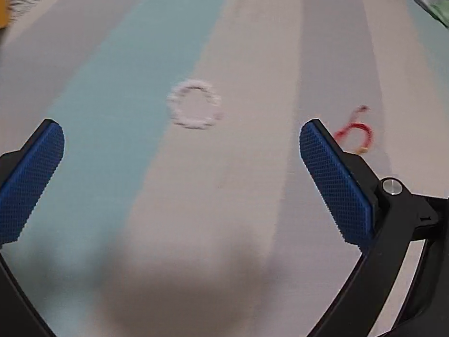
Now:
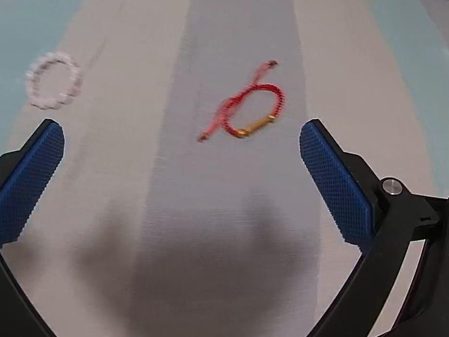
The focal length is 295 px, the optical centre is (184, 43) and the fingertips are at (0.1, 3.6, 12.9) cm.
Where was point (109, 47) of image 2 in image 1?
[241, 80]
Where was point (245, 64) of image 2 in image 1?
[344, 106]
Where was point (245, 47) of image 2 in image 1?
[344, 92]
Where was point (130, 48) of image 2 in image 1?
[259, 84]
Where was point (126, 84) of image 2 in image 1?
[259, 115]
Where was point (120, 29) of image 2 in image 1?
[248, 66]
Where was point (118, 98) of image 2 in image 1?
[253, 125]
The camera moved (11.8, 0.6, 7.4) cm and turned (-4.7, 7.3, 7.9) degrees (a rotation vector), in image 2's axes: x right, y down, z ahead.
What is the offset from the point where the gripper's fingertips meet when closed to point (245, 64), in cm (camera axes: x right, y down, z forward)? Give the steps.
Same point in image 1: (344, 106)
Lens distortion: too large to triangulate
Estimated depth: about 32.2 cm
Right of the camera = (x - centre x) * depth / focal length = (245 - 184) * 32.2 / 295 = 6.7 cm
Down from the camera = (y - centre y) * depth / focal length = (64 - 43) * 32.2 / 295 = 2.3 cm
Offset = (right, down, depth) - fingertips = (6.7, 2.3, 32.2) - (0.1, 3.6, 12.9) = (6.6, -1.3, 19.3) cm
Between the fingers? no
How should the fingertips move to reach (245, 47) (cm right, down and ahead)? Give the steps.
Same point in image 1: (344, 92)
Lens distortion: too large to triangulate
Estimated depth: about 34.0 cm
Right of the camera: about 7.1 cm
Down from the camera: about 0.6 cm
Offset = (right, down, depth) - fingertips = (7.1, 0.6, 34.0) - (0.1, 3.6, 12.9) = (7.0, -3.0, 21.1) cm
Between the fingers? no
